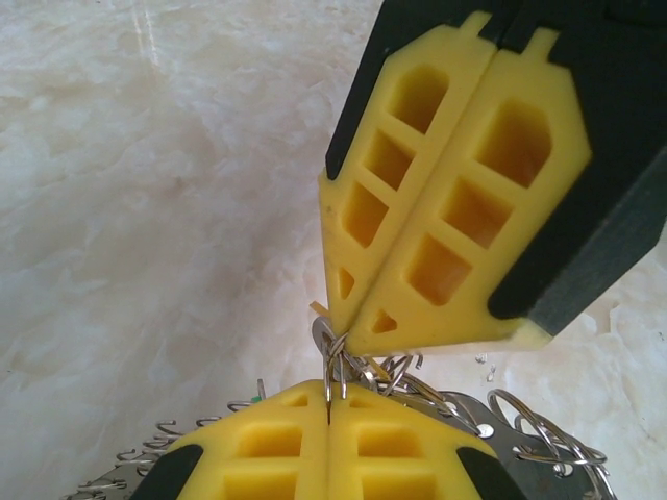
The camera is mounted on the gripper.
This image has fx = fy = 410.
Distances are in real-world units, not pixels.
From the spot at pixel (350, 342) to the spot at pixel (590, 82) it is 6 centimeters.
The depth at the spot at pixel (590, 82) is 5 centimeters.
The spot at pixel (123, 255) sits 24 centimeters from the camera.
